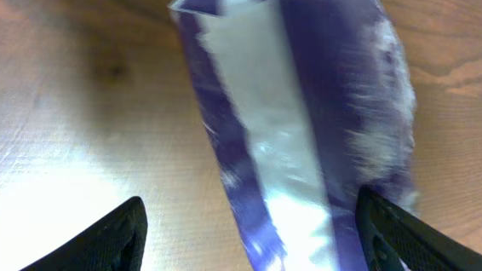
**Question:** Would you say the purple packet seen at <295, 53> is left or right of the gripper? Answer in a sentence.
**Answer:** The side of the gripper that the purple packet seen at <295, 53> is on is the right.

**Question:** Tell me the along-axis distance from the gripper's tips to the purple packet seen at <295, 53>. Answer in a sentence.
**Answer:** The along-axis distance from the fingertips to the purple packet seen at <295, 53> works out to 16 mm.

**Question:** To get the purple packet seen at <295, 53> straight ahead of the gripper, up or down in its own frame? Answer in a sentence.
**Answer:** To aim directly at the purple packet seen at <295, 53>, the end effector must shift, in its own frame, up.

